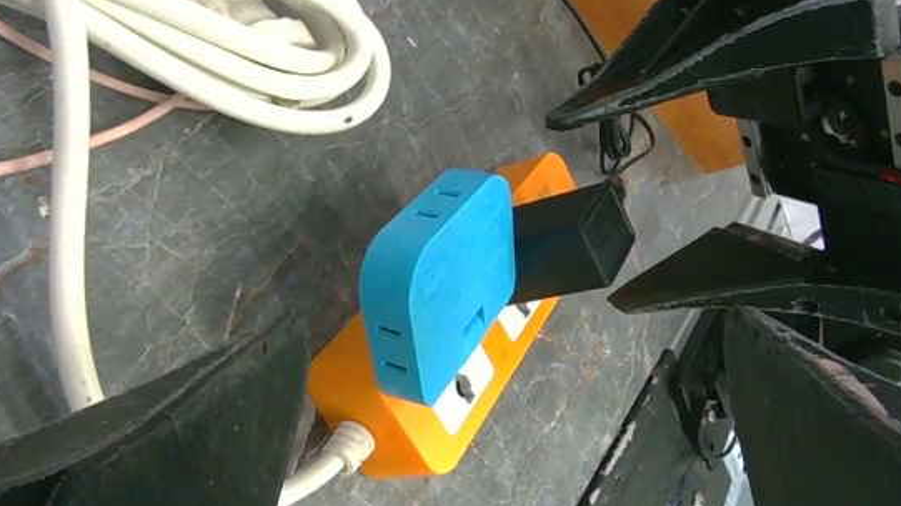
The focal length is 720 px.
Looking down the gripper's axis, the fingertips are behind the blue adapter near [440, 258] by 1.6 inches.
Horizontally, the blue adapter near [440, 258] is offset from the gripper to the left.
